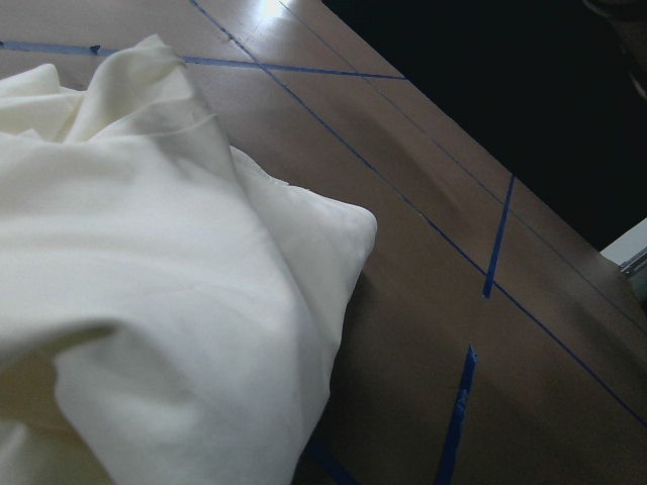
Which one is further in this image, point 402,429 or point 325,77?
point 325,77

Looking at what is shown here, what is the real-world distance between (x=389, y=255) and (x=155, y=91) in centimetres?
24.8

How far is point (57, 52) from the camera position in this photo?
34.1cm

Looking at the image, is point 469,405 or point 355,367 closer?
point 355,367

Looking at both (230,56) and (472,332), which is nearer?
(472,332)

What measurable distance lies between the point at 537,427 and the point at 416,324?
131 millimetres

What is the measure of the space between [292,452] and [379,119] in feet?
2.27

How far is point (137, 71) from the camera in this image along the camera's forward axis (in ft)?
0.96

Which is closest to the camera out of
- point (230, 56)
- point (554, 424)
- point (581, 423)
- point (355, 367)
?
point (355, 367)

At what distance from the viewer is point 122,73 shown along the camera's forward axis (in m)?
0.28

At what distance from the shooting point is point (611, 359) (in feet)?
2.12

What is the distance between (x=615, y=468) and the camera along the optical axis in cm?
41.9

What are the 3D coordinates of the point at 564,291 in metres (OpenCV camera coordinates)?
(0.379, 0.073, 0.741)

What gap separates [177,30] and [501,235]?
54.6 cm

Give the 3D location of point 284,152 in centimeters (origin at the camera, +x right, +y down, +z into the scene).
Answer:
(-3.9, -9.2, 46.4)

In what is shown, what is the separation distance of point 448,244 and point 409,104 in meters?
0.60

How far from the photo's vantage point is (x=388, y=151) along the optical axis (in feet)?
2.28

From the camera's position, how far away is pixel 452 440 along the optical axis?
0.30 meters

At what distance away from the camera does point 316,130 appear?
22.20 inches

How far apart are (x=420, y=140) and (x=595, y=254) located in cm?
63.7

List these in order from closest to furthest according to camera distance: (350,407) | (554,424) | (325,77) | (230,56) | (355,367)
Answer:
(350,407) → (355,367) → (554,424) → (230,56) → (325,77)

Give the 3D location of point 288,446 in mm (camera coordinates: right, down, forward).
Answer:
(-13, 74, 174)

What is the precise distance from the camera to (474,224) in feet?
2.29
